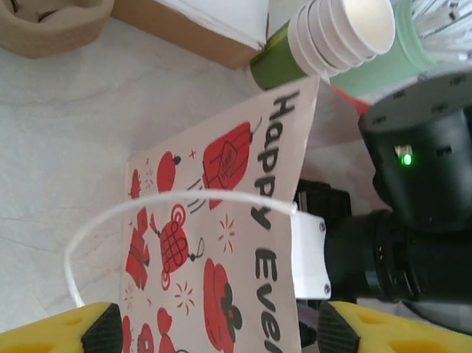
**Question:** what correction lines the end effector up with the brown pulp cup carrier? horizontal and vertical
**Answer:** Left by 15.3 centimeters; up by 7.7 centimeters.

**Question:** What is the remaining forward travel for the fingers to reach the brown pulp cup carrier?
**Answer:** 26.6 centimeters.

